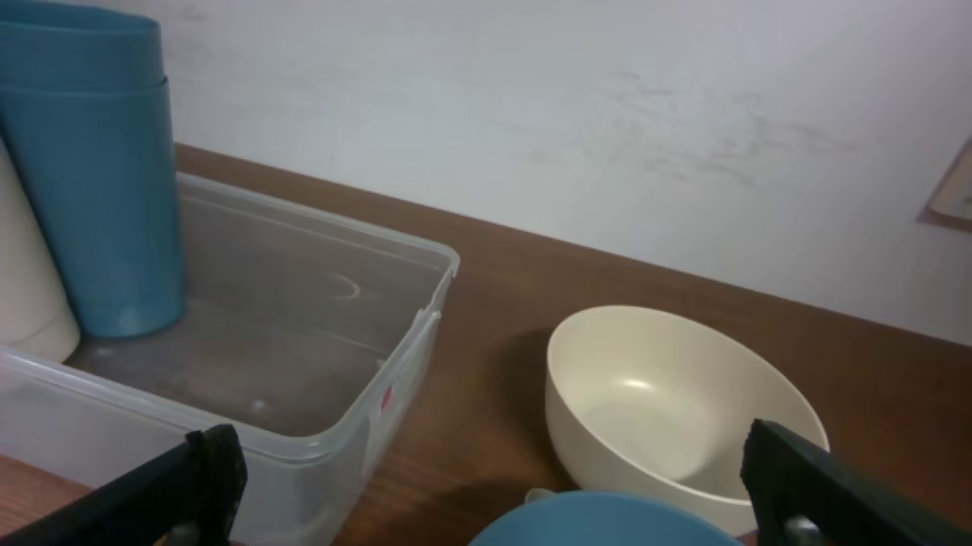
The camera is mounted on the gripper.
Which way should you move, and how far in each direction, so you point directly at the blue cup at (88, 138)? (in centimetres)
In the wrist camera view, aligning the jaws with the blue cup at (88, 138) takes a move of 21.4 cm to the left and 2.7 cm up.
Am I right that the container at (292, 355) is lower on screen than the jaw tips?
No.
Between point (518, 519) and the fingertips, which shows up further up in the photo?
In the photo, the fingertips appear further up.
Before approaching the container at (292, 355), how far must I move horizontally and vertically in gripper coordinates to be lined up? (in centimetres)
Aligning the claw with the container at (292, 355) in the tool frame takes 14.0 cm to the left and 13.4 cm down.
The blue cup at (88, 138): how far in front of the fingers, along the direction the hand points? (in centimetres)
The along-axis distance from the fingertips to the blue cup at (88, 138) works out to 19.6 cm.
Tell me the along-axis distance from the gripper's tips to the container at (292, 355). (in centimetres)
The remaining forward travel before the fingers are even with the container at (292, 355) is 22.8 cm.
